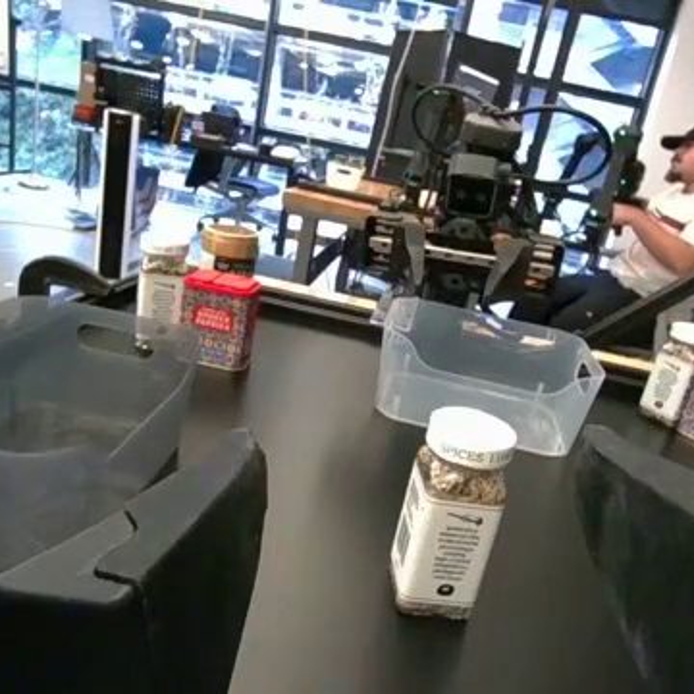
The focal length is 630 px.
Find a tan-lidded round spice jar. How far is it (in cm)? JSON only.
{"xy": [228, 241], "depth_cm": 61.5}
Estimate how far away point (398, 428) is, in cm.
46.4
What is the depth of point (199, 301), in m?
0.556
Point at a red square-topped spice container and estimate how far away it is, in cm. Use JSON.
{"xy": [220, 292], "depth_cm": 55.0}
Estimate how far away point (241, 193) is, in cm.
307.5
